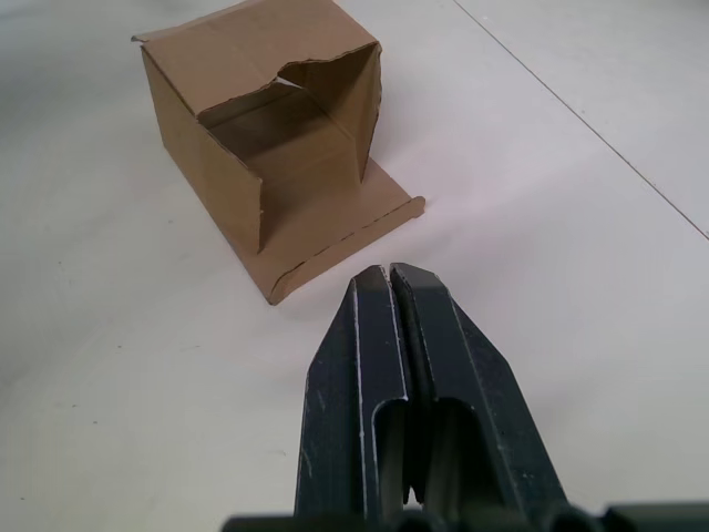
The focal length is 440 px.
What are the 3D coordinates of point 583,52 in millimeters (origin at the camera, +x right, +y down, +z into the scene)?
(173, -158, 324)

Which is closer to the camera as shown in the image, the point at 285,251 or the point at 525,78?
the point at 285,251

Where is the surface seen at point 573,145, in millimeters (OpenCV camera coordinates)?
(139, -73, 274)

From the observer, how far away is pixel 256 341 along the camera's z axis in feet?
0.67

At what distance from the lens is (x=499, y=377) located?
2.56 inches

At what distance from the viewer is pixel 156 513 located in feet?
0.55

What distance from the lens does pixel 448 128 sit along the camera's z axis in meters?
0.28

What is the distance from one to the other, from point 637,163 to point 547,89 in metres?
0.08

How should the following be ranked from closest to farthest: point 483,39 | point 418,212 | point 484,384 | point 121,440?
point 484,384
point 121,440
point 418,212
point 483,39

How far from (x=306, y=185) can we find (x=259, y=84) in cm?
6.6

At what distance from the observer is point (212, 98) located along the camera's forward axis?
193 mm

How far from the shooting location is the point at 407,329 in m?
0.07

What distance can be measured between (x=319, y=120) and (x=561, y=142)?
0.15 m

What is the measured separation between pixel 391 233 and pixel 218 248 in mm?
92

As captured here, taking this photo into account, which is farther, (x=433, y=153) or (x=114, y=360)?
(x=433, y=153)

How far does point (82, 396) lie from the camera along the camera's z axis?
18.8 centimetres

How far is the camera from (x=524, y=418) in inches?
2.39

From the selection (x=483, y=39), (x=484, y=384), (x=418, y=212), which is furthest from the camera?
(x=483, y=39)

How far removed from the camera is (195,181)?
0.24 metres

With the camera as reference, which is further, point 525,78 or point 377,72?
point 525,78

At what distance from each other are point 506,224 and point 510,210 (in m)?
0.01

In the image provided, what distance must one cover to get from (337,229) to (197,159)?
0.260 feet

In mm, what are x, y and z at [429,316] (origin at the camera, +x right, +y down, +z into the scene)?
(12, 9, 70)
